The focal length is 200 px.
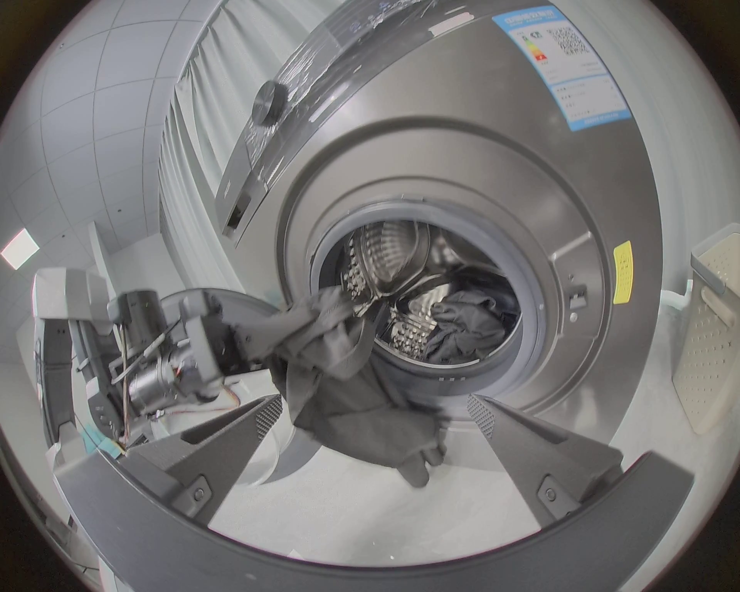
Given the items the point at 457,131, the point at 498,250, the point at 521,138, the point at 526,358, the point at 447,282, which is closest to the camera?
the point at 521,138

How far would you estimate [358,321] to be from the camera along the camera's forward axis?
16.9 centimetres

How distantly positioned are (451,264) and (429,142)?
1.189 ft

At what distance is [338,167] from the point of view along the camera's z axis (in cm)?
19.0

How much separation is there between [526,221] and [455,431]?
13.82 inches

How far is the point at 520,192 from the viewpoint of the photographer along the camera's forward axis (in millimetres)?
123

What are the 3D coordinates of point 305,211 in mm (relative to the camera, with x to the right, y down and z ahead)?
(-85, -110, 244)

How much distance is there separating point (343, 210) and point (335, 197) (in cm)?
1.8

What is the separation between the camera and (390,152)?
0.519 ft

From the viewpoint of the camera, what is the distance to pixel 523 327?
17.0cm

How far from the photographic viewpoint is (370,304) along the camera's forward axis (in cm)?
61.8

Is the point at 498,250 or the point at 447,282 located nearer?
the point at 498,250

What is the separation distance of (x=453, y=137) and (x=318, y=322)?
0.626 ft

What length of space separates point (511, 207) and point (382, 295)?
0.51 m

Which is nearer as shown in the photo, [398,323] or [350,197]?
[350,197]

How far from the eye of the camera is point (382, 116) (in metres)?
0.14

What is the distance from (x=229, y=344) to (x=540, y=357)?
305 mm

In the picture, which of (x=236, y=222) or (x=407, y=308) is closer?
(x=236, y=222)

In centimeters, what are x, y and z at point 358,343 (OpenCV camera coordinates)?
(-0.9, 3.8, 15.2)

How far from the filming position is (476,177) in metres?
0.14

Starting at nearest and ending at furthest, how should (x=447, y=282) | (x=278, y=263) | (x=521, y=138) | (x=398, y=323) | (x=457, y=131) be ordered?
(x=521, y=138) → (x=457, y=131) → (x=278, y=263) → (x=447, y=282) → (x=398, y=323)

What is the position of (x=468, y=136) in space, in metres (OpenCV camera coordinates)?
(0.076, -0.124, 0.120)

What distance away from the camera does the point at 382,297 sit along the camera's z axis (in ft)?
2.10
